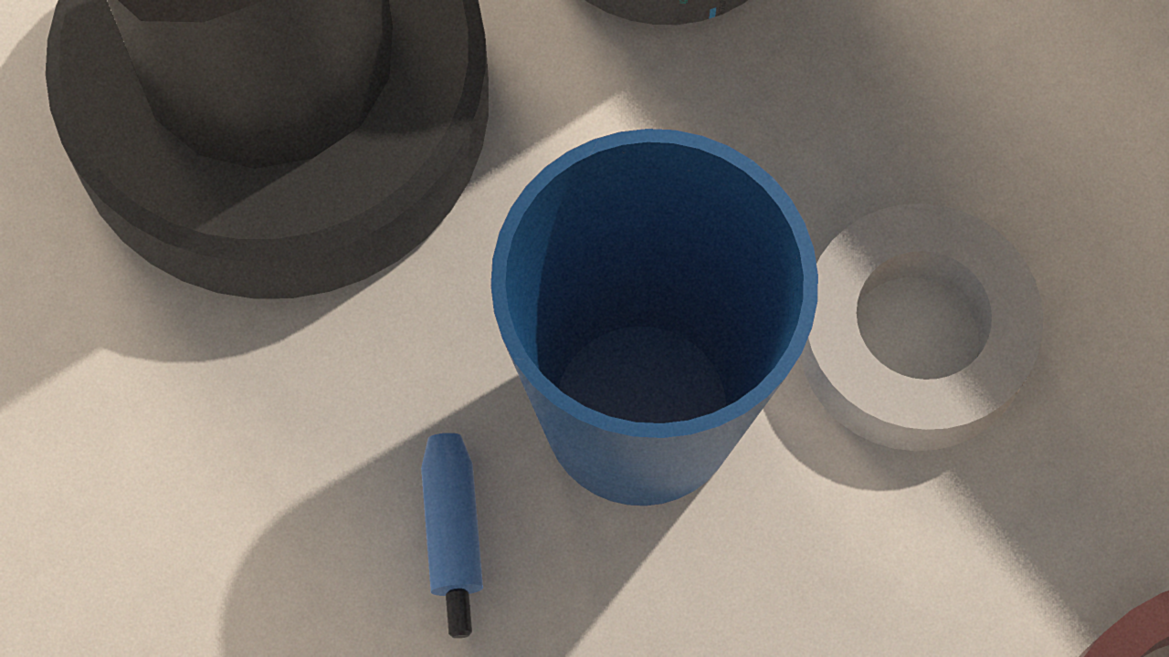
From the viewpoint of this photo, the cup at pixel (652,307) is 23 inches away.
From the viewpoint of this photo, point (896,393) is 23 inches away.
From the viewpoint of this photo, the plug at pixel (451,527) is 22 inches away.
From the viewpoint of this photo, point (91,180) is 23 inches away.
From the viewpoint of this photo, point (564,626) is 23 inches away.
From the viewpoint of this photo, point (675,191) is 21 inches away.
Point (42,114) sits 24 inches from the camera.
